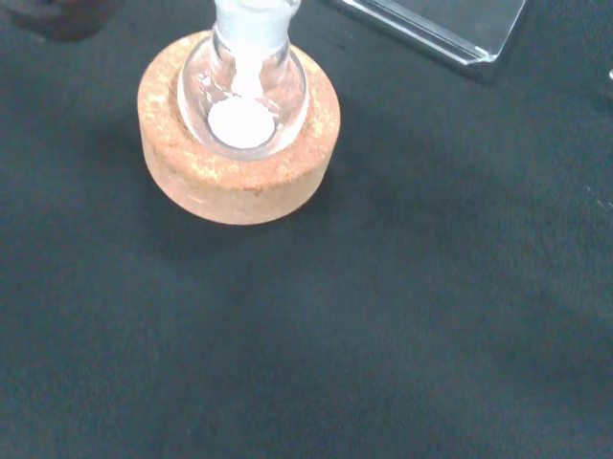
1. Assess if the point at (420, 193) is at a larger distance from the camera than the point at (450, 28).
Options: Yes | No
No
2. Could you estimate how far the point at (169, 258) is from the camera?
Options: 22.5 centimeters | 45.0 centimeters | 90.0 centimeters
22.5 centimeters
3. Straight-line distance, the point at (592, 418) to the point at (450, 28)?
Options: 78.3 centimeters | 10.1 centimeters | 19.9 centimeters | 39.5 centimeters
19.9 centimeters
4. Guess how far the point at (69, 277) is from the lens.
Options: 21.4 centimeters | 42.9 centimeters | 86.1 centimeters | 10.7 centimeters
21.4 centimeters
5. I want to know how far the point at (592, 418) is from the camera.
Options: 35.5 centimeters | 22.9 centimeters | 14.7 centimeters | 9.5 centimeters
22.9 centimeters
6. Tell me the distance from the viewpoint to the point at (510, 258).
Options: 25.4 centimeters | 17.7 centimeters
25.4 centimeters
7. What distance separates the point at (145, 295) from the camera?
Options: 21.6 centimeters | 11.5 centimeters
21.6 centimeters
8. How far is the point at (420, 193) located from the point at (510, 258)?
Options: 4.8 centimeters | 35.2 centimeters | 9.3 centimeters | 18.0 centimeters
4.8 centimeters
